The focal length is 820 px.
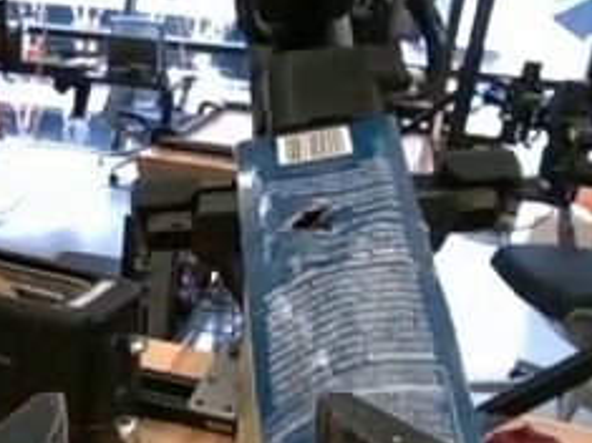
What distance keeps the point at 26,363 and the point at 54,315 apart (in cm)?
5.2

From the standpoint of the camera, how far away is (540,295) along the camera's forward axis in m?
2.634

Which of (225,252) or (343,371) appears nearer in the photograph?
(343,371)

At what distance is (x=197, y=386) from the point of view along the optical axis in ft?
2.846

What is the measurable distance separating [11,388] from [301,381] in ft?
1.603

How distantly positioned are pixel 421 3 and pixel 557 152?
1771 mm

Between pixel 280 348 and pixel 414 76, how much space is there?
15.9 centimetres

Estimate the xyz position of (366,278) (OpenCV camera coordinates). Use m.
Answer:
(0.022, 0.020, 0.286)

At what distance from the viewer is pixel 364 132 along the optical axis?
34.7 centimetres

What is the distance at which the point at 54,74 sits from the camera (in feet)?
14.121

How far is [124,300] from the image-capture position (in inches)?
27.54

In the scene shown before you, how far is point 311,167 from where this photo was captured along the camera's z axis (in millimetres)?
337

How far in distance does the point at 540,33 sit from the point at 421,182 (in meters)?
4.359

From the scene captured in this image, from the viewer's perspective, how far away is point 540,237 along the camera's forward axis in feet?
10.406

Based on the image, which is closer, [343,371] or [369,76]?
[343,371]

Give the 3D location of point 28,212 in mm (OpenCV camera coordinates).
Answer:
(-1359, -51, 4015)

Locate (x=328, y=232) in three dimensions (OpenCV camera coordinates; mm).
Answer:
(10, 5, 306)

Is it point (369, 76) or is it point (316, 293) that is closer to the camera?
point (316, 293)

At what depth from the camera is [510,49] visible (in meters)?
4.533

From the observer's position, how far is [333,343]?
10.46 inches
